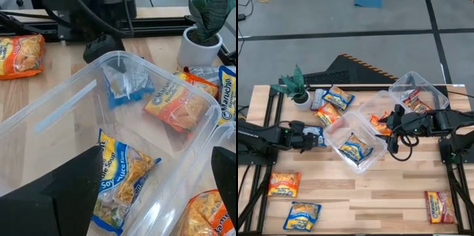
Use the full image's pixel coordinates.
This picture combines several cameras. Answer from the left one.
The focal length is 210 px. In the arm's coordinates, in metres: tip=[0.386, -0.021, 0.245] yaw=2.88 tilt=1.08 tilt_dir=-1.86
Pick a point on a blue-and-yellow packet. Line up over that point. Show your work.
Blue-and-yellow packet: at (123, 177)
Going straight down, the gripper lands at: (142, 217)
Offset right in the picture ≈ -0.019 m
Offset up in the picture ≈ 0.071 m
Picture right, in the arm's axes = (cos(yaw), sin(yaw)) = (cos(2.88), sin(2.88)) = (-0.966, 0.259)
Picture up, in the arm's axes = (-sin(yaw), cos(yaw)) = (-0.259, -0.966)
Move = offset right * picture right + offset up * picture up = -0.019 * (-0.966, 0.259) + 0.071 * (-0.259, -0.966) = (0.000, -0.074) m
Target = tip + move = (0.386, -0.021) + (0.000, -0.074) = (0.386, -0.095) m
Distance to move = sqrt(0.000^2 + (-0.074)^2) = 0.074 m
Already lined up (within 0.02 m)? 0.074 >= 0.02, so no
